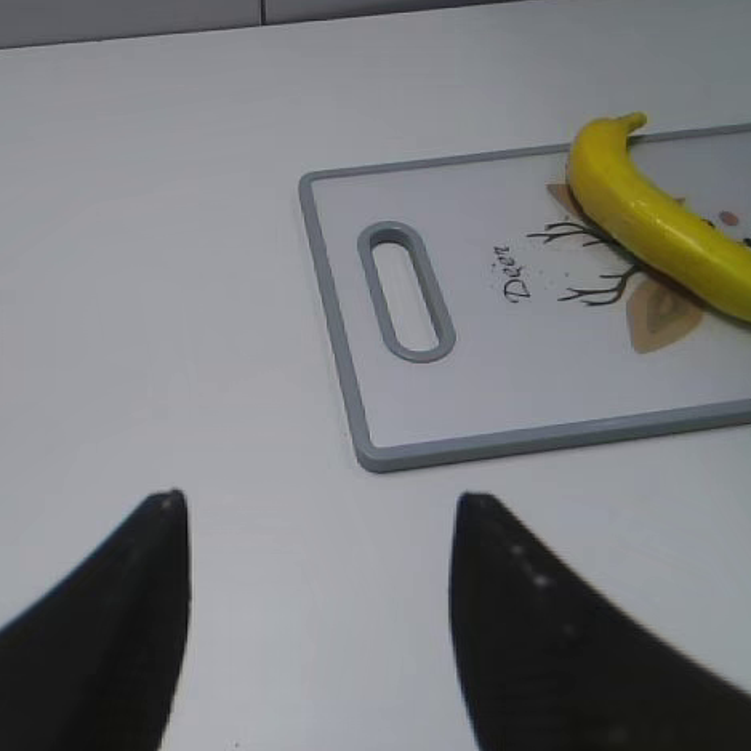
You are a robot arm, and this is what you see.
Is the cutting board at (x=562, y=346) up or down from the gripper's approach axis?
Down
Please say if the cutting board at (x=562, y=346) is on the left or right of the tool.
Right
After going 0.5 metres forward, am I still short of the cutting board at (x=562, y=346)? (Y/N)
N
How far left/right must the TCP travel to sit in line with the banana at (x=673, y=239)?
0.195 metres to the right
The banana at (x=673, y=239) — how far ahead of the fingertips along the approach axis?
~0.321 metres
